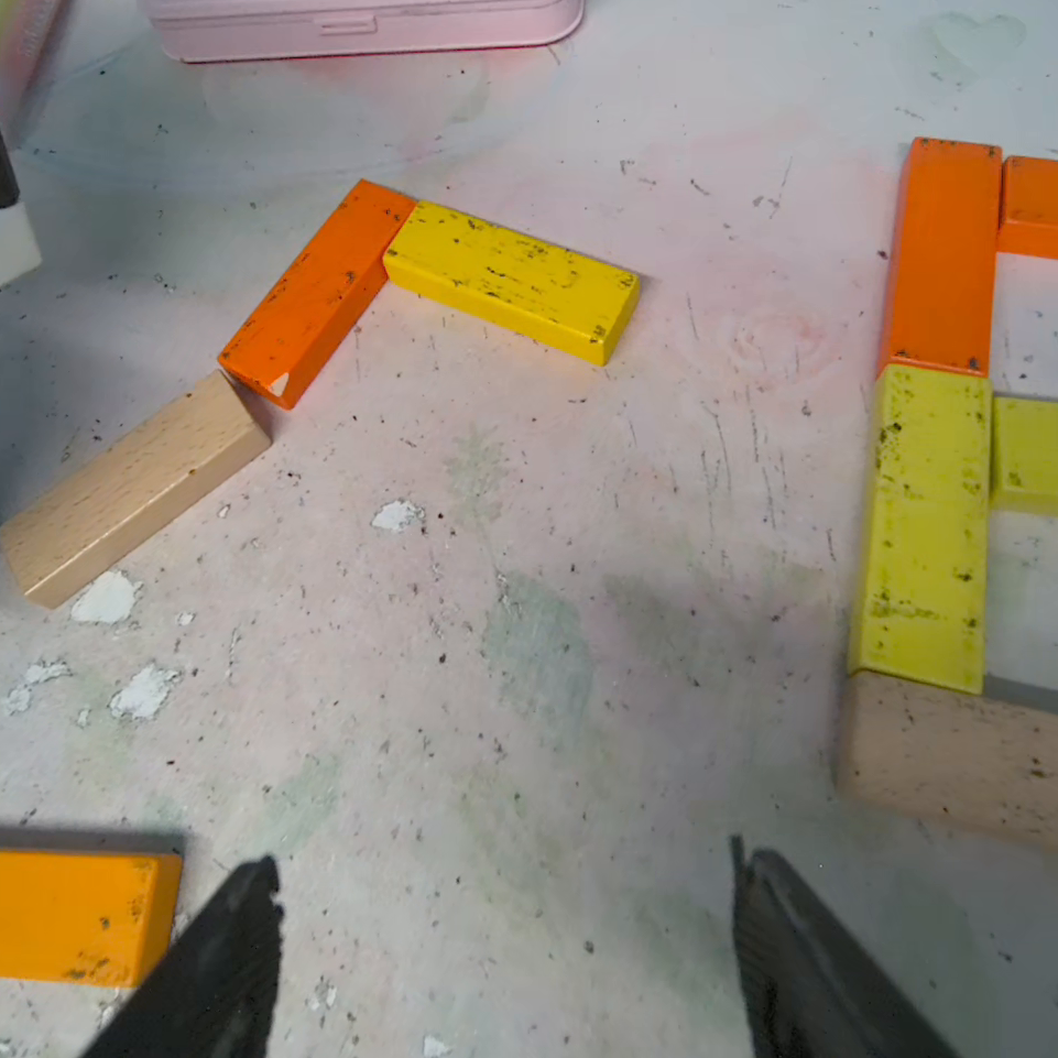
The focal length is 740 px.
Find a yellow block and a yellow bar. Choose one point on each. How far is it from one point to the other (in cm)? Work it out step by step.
Yellow block: at (468, 262), depth ≈ 26.8 cm
Yellow bar: at (923, 574), depth ≈ 20.2 cm
Offset in the image plane ≈ 15.7 cm
Depth offset = 26.8 - 20.2 = 6.6 cm
Straight-line distance = sqrt(offset in the image plane^2 + depth offset^2) = sqrt(15.7^2 + 6.6^2) = 17.0 cm
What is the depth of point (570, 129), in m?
0.307
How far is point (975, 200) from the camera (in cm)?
24.7
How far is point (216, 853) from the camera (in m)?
0.213
